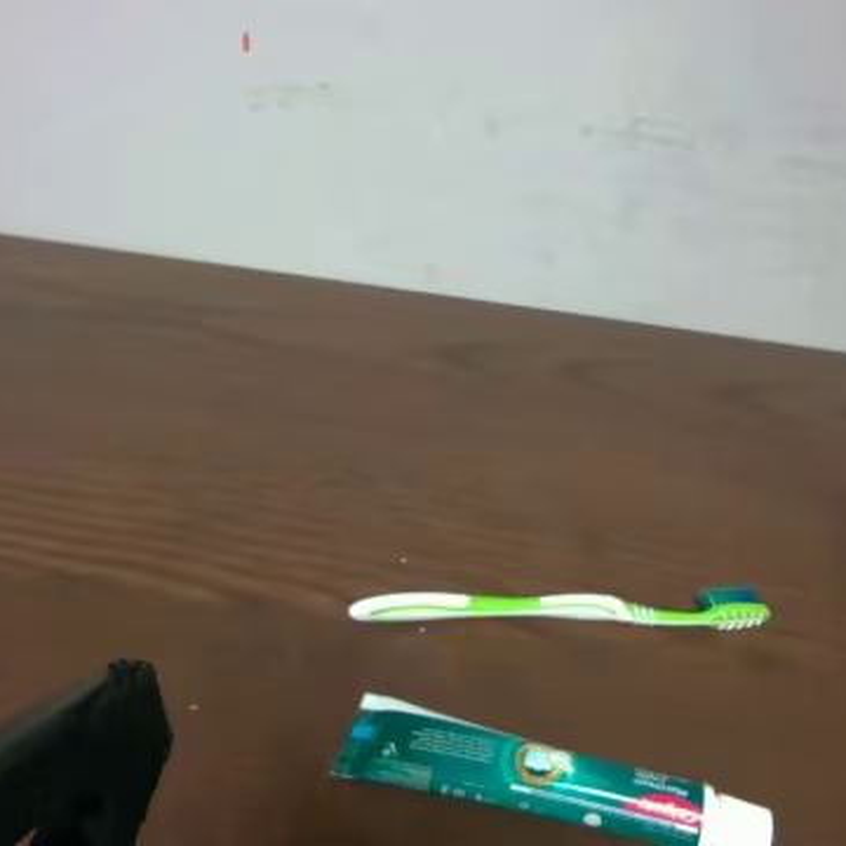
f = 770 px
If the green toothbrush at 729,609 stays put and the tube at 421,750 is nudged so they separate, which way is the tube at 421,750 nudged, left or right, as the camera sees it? Left.
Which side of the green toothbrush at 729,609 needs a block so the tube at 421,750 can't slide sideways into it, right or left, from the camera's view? Left.
